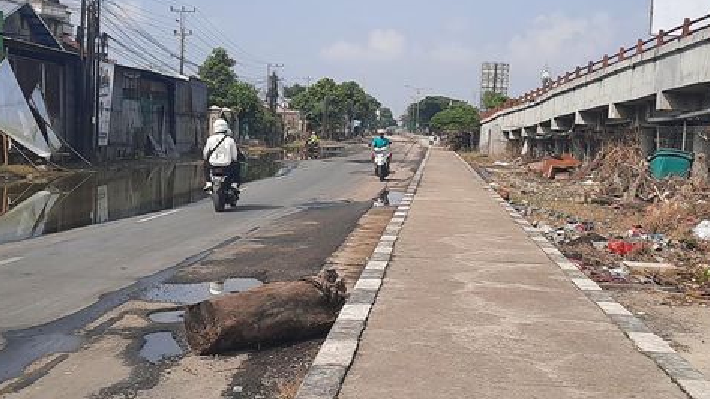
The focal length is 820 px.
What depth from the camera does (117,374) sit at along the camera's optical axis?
5.97 m

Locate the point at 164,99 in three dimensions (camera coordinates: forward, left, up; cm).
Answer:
(4849, 1123, 588)

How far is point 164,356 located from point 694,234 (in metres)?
10.3

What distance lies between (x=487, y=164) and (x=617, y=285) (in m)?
41.2

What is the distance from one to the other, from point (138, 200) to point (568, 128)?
2827 centimetres

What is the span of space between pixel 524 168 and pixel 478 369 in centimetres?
3967

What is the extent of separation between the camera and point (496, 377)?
517 cm

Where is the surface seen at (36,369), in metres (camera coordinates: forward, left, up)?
(6.00, 2.32, -1.24)

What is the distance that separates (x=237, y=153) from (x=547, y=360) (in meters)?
12.7

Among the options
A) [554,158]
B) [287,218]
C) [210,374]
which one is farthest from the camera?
[554,158]

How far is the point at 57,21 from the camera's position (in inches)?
2017

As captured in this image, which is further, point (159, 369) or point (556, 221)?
point (556, 221)

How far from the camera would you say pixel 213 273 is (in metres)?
9.89

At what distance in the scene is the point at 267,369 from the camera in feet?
19.9

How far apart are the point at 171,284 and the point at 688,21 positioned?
18.8m

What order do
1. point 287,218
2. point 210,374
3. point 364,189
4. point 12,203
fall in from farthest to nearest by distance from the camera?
point 364,189 > point 12,203 > point 287,218 > point 210,374

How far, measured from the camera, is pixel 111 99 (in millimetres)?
39366

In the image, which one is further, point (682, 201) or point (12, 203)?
point (12, 203)

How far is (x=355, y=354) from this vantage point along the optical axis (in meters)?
5.61

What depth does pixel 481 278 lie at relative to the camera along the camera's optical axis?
8.80 metres

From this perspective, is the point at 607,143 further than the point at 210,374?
Yes

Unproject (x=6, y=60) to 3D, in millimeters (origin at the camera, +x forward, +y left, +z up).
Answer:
(29004, 12207, 4867)

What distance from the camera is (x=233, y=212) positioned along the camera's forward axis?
17323mm
